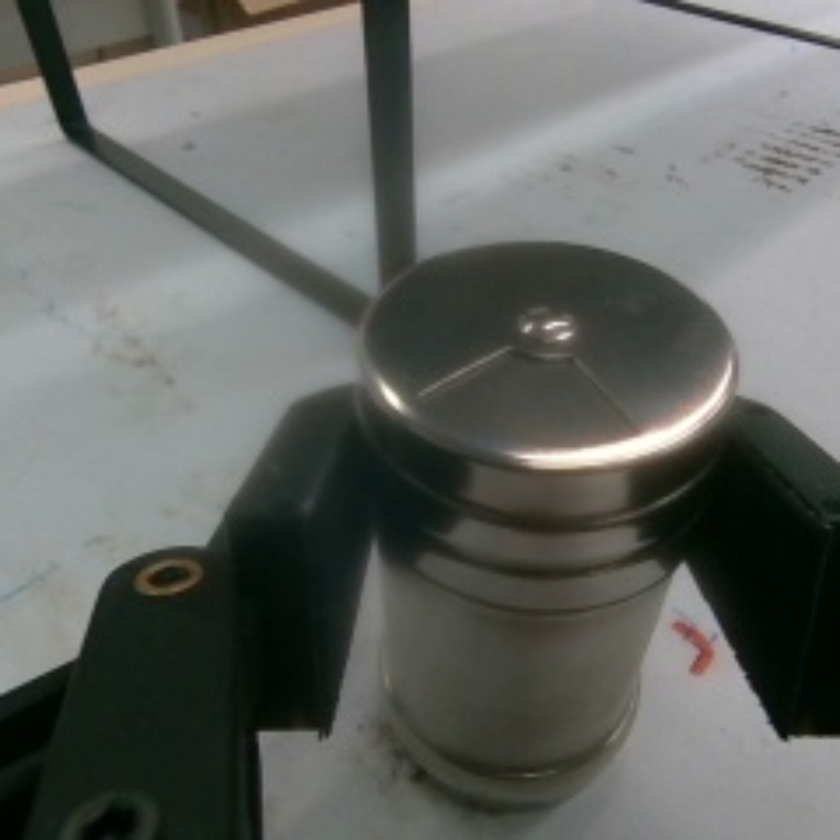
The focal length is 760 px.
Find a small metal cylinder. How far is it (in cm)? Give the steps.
Pixel: (547, 358)
Opposite edges: (379, 525), (684, 525)
Apparent span = 684 − 379 = 305 px
True span ≈ 3.2 cm
Depth = focal length × true span ÷ apparent span = 760 × 3.2 ÷ 305 = 8.0 cm
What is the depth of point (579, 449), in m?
0.068
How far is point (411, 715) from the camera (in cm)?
9.9
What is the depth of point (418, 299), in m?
0.083
